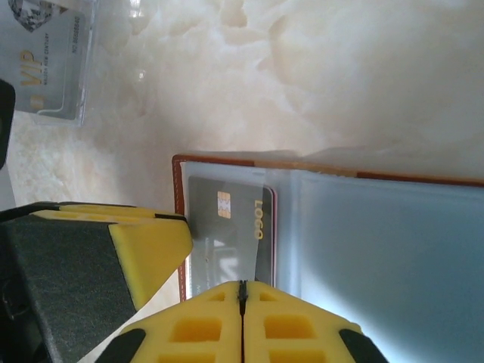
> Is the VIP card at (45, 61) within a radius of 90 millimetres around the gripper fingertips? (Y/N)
N
